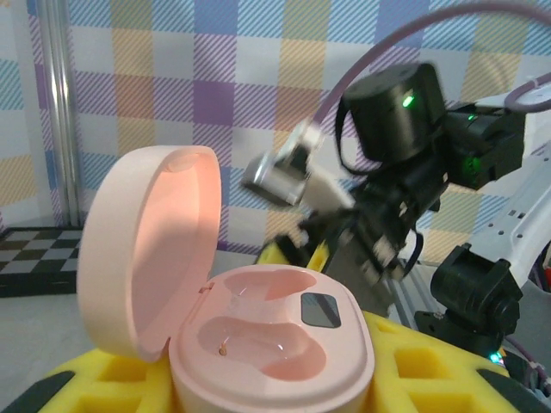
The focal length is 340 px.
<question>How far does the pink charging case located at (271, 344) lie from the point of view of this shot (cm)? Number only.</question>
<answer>6.7</answer>
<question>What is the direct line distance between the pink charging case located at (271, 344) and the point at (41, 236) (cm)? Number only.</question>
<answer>68.9</answer>
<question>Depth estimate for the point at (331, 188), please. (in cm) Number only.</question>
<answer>24.5</answer>
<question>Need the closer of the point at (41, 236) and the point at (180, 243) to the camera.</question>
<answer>point at (180, 243)</answer>
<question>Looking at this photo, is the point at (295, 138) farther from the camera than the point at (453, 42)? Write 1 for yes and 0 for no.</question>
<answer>0</answer>
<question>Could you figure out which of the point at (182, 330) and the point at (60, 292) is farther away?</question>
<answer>point at (60, 292)</answer>
